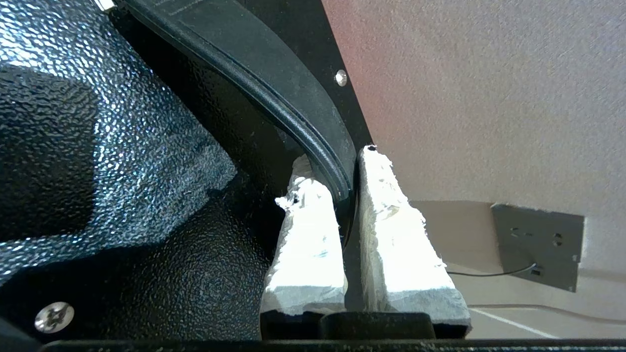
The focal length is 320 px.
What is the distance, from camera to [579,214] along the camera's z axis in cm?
33.1

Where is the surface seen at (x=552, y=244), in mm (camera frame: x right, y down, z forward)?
(295, 84, 385)

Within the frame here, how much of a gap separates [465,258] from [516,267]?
0.237ft

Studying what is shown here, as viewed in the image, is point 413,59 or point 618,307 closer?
point 413,59

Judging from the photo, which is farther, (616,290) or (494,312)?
(494,312)

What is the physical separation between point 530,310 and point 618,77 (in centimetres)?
45.5

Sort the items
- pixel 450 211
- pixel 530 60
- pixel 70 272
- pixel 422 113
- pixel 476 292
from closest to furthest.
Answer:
pixel 70 272 < pixel 530 60 < pixel 422 113 < pixel 450 211 < pixel 476 292

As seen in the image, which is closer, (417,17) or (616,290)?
(417,17)

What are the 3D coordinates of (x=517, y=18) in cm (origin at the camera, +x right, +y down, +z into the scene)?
(14.8, -11.4, 22.8)

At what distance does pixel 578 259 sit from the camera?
383mm

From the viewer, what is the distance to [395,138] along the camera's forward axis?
38.6 cm

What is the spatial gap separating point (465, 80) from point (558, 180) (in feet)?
0.47

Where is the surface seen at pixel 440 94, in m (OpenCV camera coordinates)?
(0.123, -0.079, 0.309)

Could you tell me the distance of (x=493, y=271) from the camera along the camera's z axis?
0.50 metres

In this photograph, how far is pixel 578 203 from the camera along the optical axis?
12.63 inches

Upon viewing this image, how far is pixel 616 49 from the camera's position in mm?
212

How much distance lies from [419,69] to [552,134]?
0.13 meters

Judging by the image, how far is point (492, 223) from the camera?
41.3cm

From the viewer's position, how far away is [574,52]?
22.5 cm

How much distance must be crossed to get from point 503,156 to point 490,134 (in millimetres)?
31

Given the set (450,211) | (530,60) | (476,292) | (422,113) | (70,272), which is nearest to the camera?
(70,272)

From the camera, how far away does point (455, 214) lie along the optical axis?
0.44 meters

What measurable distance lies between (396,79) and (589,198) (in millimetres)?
225
